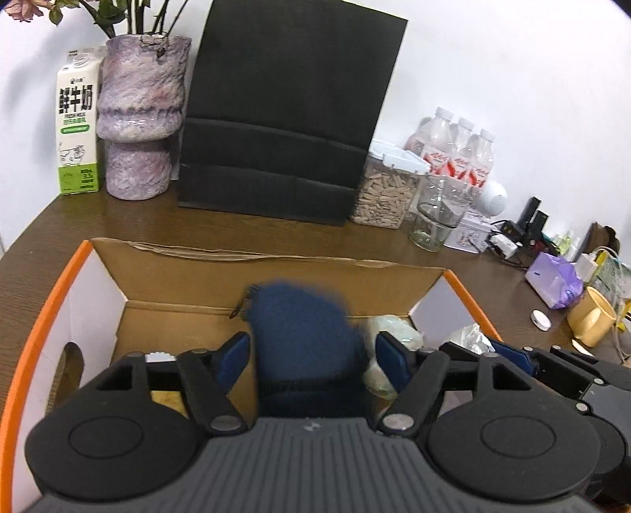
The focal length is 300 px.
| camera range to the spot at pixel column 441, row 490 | 1.4 in. |
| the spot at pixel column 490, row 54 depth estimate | 15.4 in. |
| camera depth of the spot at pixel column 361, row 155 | 15.2 in. |
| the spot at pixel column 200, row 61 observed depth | 11.0 in. |
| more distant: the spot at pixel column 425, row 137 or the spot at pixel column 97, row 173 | The spot at pixel column 425, row 137. |
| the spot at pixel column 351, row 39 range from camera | 11.4 in. |
